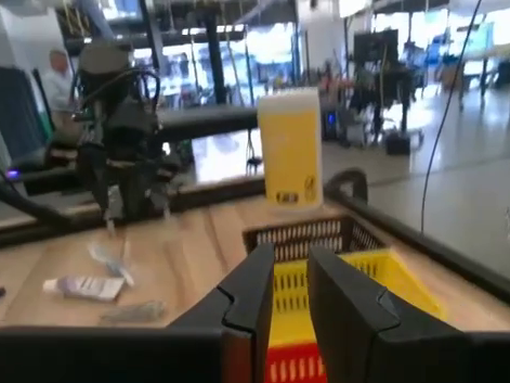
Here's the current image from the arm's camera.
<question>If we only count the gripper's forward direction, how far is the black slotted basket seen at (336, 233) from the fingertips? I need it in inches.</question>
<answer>13.5 inches</answer>
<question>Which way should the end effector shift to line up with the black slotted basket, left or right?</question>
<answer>right</answer>
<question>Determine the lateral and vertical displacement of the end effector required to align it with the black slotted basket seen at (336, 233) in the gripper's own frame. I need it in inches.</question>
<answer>right: 3.5 inches, down: 6.4 inches</answer>
